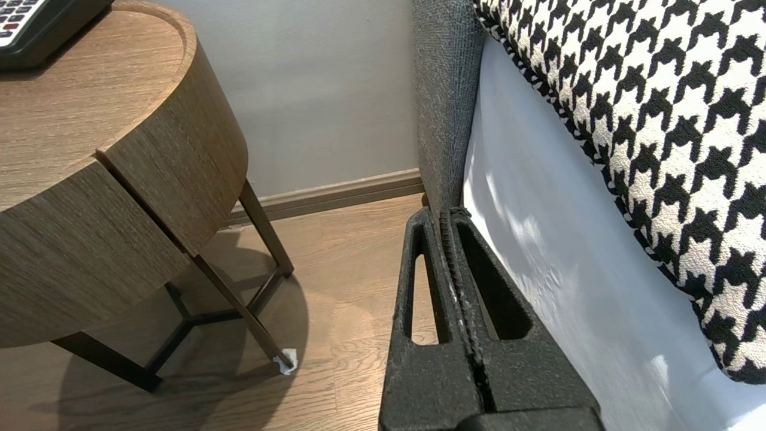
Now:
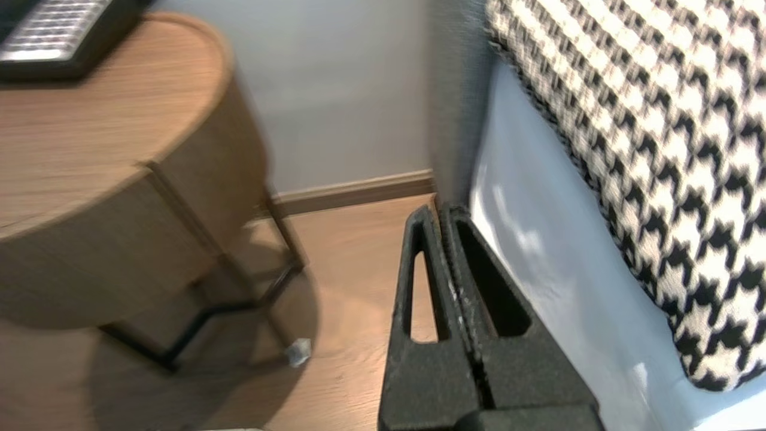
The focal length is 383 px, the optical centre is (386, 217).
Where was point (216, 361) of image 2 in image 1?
[200, 374]
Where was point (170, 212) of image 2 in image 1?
[134, 210]
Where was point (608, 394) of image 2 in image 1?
[621, 392]
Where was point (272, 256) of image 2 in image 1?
[258, 263]
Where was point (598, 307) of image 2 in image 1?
[603, 299]
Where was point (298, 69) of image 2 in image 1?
[278, 65]
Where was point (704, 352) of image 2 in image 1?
[740, 338]
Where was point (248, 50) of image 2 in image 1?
[226, 46]
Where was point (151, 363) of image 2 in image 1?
[129, 378]
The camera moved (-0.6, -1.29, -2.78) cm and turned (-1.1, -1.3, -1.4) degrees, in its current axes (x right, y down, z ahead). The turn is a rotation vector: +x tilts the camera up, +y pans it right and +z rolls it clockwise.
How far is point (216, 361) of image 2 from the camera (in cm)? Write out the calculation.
In image 1: (200, 374)
Lens distortion: small
Corrected for the turn = (200, 374) rotated by (1.1, 1.3, 1.4) degrees = (208, 359)
Parallax in x = 208 - 216 = -8 px, too small to triangulate
Depth ≈ 79.0 cm
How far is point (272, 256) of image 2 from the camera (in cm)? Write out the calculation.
In image 1: (258, 263)
Lens distortion: small
Corrected for the turn = (258, 263) rotated by (1.1, 1.3, 1.4) degrees = (267, 252)
Parallax in x = 267 - 272 = -5 px, too small to triangulate
Depth ≈ 94.3 cm
